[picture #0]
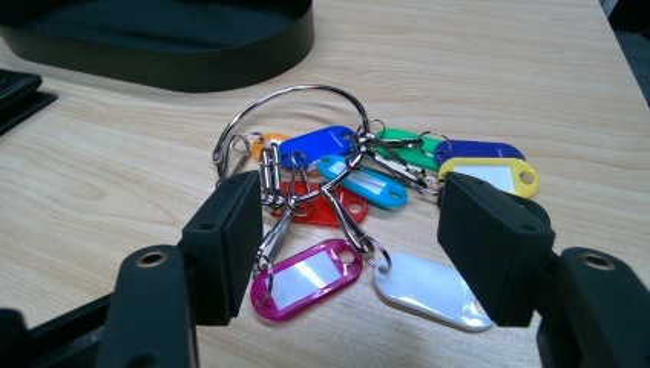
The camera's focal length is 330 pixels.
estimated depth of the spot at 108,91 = 23.9 centimeters
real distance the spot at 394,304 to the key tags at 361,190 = 5.3 centimeters
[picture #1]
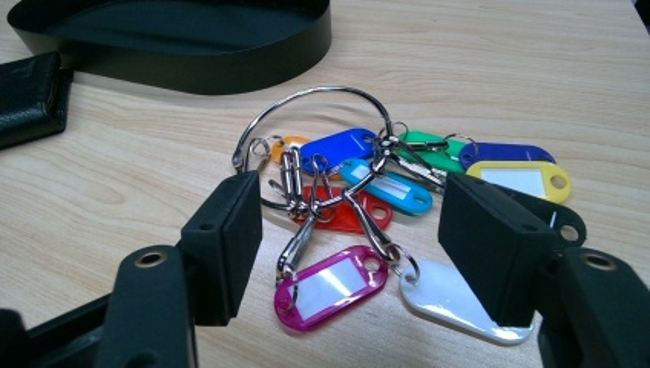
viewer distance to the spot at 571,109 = 19.9 centimeters
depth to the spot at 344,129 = 19.9 centimeters
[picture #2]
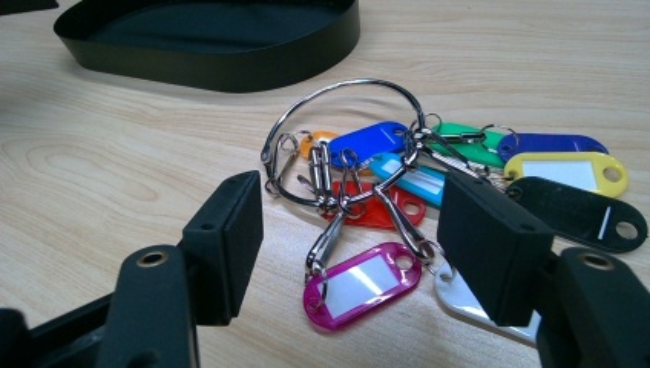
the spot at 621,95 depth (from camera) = 18.1 centimeters
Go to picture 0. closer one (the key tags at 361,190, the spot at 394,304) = the spot at 394,304
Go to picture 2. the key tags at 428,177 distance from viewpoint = 15.2 centimeters
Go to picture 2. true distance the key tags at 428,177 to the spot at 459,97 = 7.5 centimeters
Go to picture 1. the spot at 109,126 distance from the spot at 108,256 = 10.6 centimeters
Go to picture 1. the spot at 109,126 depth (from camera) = 21.6 centimeters
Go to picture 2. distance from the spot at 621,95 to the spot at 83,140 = 32.8 centimeters
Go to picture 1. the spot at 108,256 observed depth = 15.0 centimeters
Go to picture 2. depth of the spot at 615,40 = 21.6 centimeters
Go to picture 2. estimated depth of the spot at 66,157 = 21.2 centimeters
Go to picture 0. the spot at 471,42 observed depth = 26.9 centimeters
